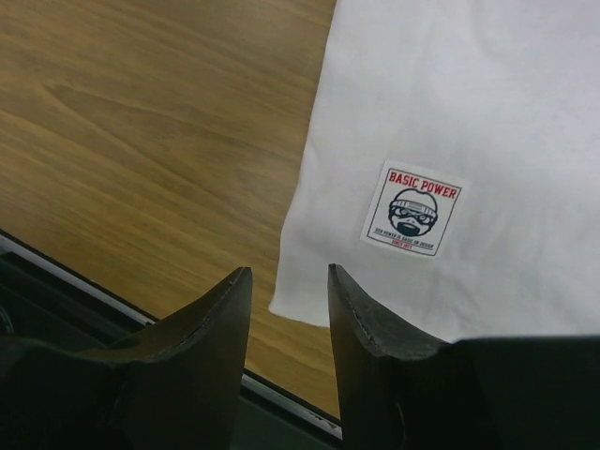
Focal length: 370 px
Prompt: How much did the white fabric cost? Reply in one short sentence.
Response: I can't tell the price of the fabric from the photo.

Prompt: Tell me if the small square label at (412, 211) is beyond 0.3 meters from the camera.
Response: no

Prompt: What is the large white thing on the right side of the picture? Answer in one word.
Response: Cloth

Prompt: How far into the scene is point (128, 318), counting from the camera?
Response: around 0.247 meters

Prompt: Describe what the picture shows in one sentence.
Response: Two dark gripper fingers are held over a brown wood-grain surface with a piece of white fabric on it, which has a small printed patch of a bearded face.

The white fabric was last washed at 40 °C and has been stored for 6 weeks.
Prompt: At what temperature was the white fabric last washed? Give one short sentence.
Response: It was last washed at 40 °C.

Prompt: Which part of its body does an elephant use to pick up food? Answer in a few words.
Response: Its trunk

